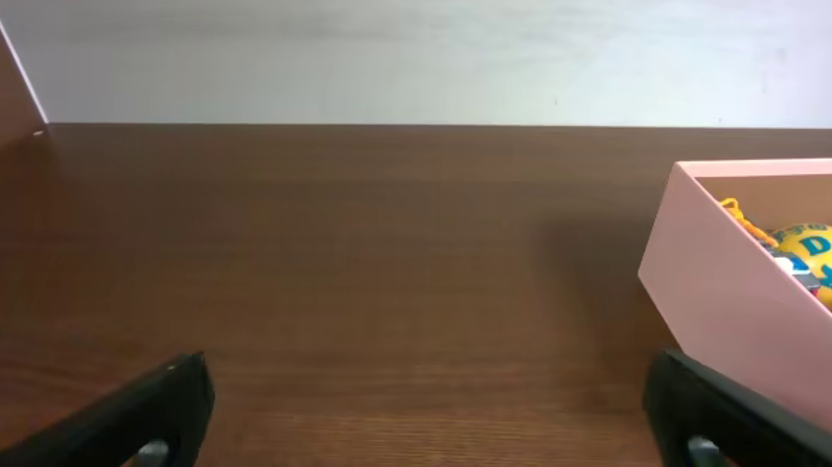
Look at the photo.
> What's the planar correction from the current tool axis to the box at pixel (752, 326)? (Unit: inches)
6.8 in to the right and 3.6 in down
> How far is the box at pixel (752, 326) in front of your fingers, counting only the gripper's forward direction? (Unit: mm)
Approximately 124 mm
